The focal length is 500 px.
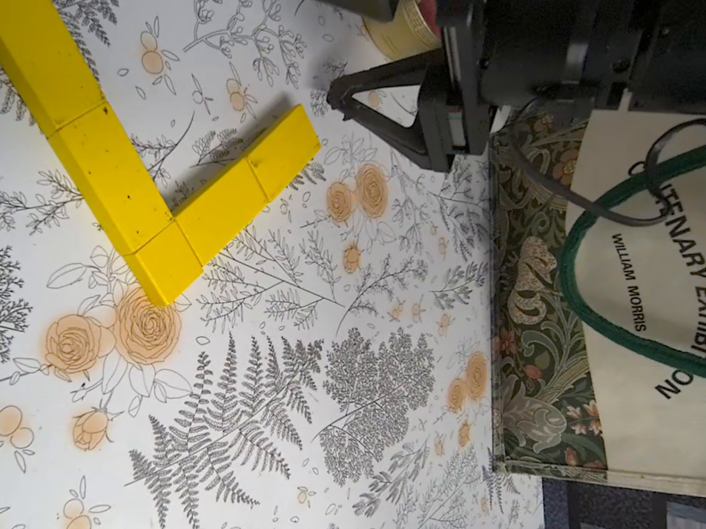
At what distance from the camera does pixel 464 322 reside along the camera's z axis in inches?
20.01

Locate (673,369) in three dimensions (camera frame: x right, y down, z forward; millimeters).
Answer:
(239, 81, 460)

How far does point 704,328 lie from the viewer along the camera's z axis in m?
0.441

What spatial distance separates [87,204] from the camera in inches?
8.62

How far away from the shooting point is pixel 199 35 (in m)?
0.281

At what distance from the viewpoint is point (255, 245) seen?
1.000 ft

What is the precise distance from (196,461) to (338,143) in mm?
227

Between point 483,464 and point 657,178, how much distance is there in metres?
0.271

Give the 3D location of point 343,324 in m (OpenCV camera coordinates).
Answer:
(-0.009, 0.041, 0.367)

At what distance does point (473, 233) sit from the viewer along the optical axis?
528mm

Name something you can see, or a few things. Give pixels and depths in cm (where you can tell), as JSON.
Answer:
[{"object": "matte yellow rectangular bricks", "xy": [123, 176], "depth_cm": 22.1}, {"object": "round gold-sided tin", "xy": [401, 32]}]

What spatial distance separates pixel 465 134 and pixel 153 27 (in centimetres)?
16.8

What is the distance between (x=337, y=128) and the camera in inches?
14.77

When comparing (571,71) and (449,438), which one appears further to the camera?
(449,438)

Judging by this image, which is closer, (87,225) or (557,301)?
(87,225)

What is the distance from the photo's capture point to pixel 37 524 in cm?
18.6

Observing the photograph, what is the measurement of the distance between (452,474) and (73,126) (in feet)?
1.371

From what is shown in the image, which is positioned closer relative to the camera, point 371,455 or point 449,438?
point 371,455
